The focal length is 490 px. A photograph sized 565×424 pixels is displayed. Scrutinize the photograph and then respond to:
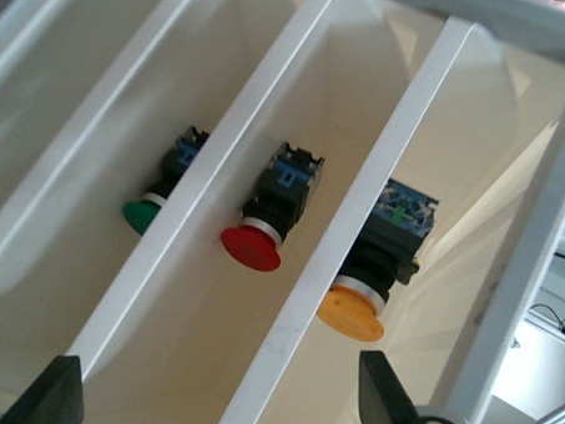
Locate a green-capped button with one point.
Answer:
(142, 216)

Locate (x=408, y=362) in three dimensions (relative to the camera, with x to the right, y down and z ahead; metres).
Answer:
(0.070, 0.084, 0.280)

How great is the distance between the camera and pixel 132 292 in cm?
20.2

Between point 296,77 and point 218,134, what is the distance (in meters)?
0.06

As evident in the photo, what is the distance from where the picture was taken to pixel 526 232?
19.7 cm

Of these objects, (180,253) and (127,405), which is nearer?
(180,253)

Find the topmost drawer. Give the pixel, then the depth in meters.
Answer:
(474, 165), 0.332 meters

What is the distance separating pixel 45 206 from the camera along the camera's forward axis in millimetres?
224

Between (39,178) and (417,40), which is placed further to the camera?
(417,40)

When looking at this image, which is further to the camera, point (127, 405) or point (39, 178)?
point (127, 405)

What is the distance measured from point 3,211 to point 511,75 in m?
0.26

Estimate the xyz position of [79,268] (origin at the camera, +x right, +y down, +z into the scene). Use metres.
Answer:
(-0.119, 0.033, 0.277)

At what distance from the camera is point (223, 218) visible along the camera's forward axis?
26.1 cm

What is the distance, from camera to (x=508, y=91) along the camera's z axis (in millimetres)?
266

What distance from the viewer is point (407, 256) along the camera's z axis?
30.0 centimetres

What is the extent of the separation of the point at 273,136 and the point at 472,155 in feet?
0.47

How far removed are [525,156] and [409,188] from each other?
7.2 cm

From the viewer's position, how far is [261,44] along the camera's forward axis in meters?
0.31

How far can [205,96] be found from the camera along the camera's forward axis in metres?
0.31
